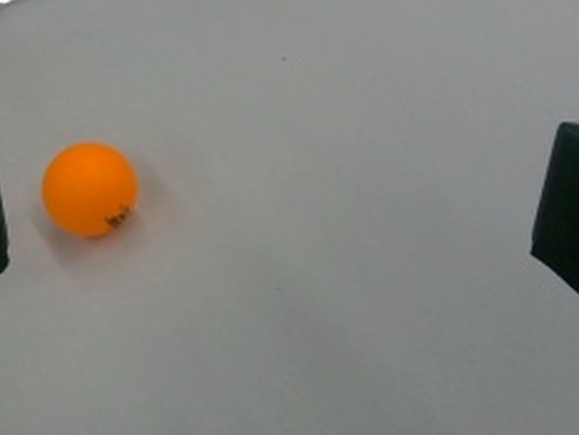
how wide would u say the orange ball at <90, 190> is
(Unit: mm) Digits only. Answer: 39
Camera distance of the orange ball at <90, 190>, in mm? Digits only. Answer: 220
